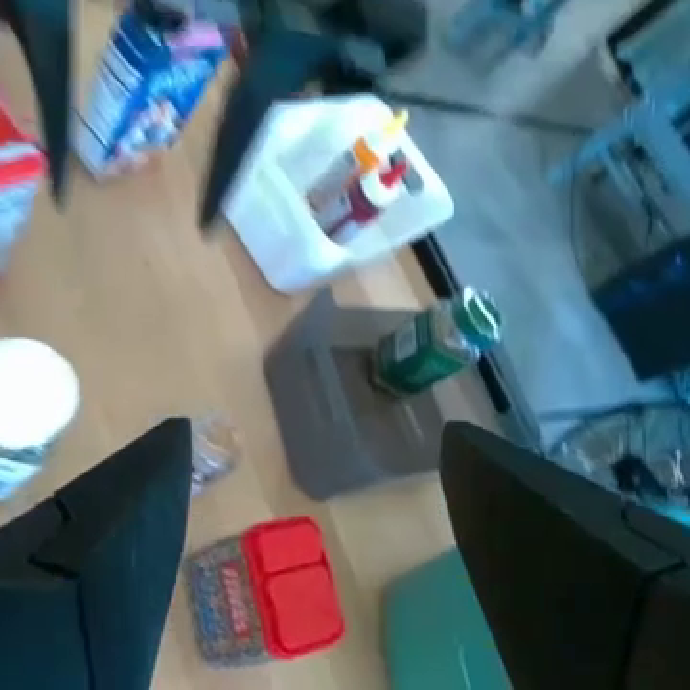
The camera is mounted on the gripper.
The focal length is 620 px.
Q1. As pictured, is the small jar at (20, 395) to the left or the right of the gripper fingers?
A1. left

Q2. Would the fingertips stop short of being level with the small jar if the gripper moved 9.2 cm the way it points?
A2. yes

